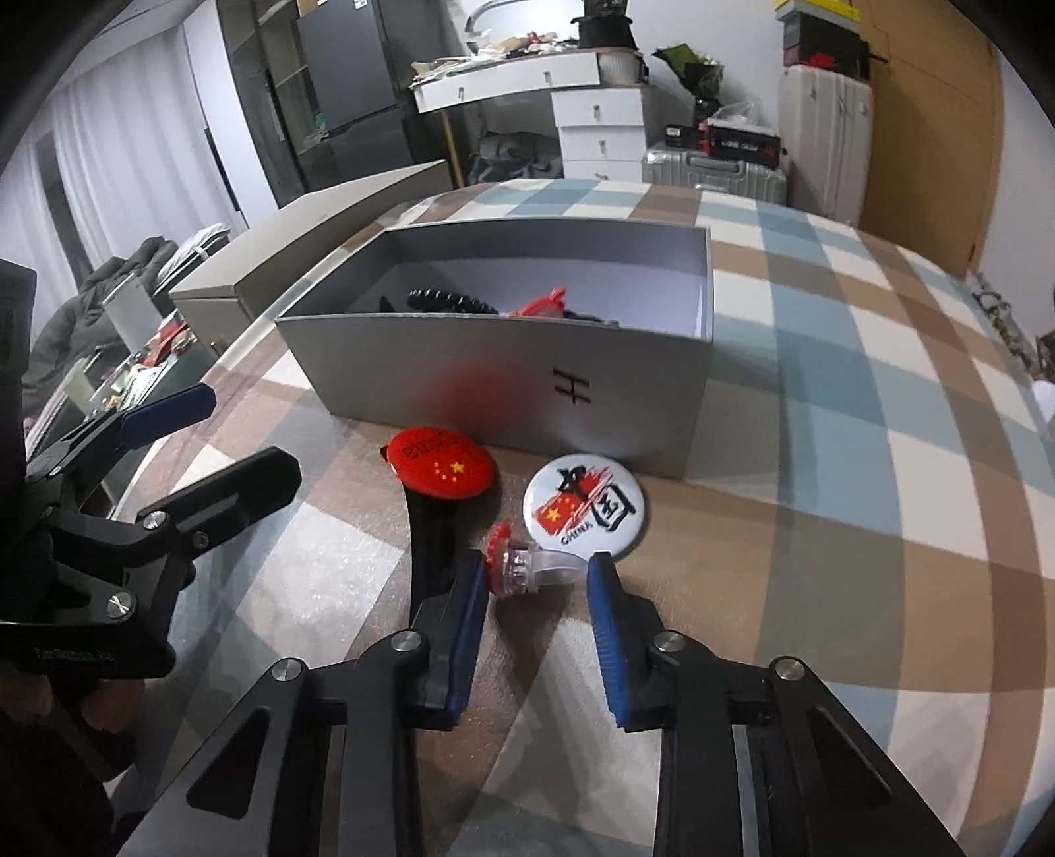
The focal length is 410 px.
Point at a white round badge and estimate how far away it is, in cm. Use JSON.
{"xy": [584, 504], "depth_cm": 14.1}
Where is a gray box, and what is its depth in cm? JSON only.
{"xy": [536, 385], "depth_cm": 13.4}
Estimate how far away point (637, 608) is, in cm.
9.1
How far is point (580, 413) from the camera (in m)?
0.138
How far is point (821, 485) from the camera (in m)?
0.137
